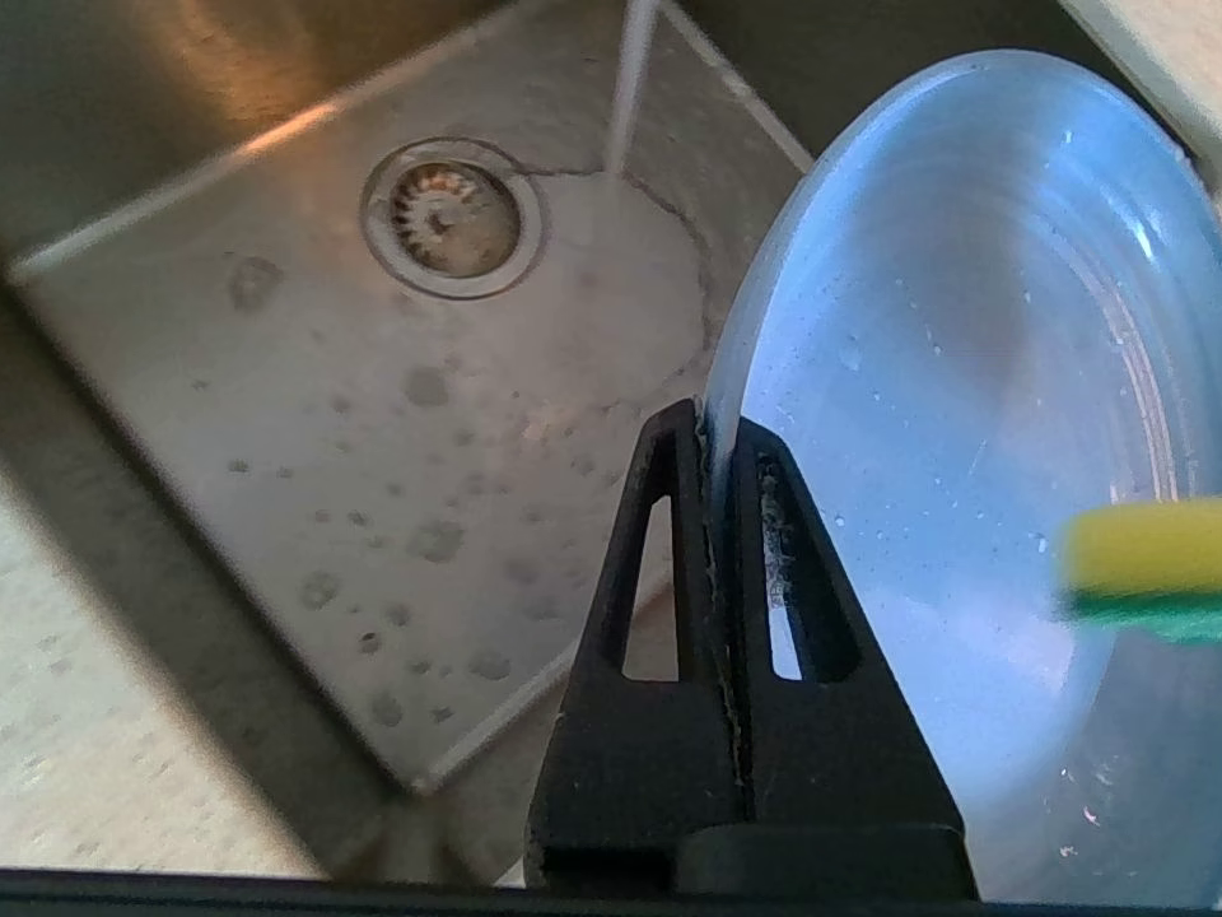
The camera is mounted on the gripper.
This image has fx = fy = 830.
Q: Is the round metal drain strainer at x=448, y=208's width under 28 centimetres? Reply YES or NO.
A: YES
